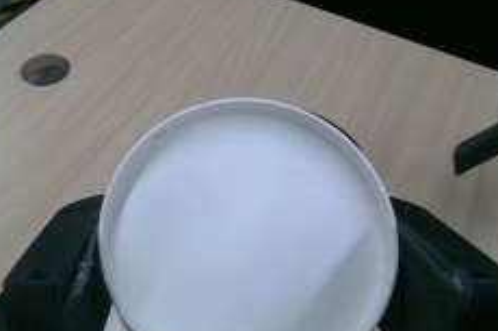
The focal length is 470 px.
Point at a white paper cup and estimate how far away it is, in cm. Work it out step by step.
Location: (247, 243)
Opposite edges: (111, 290), (388, 198)
Apparent size = sqrt((388 - 111)**2 + (290 - 198)**2) = 292 px
Actual size ~ 5.1 cm
Depth = focal length * actual size / apparent size = 470 * 5.1 / 292 = 8.2 cm
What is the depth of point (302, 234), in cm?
8.3
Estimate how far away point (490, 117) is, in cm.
44.5
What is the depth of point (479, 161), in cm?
31.8
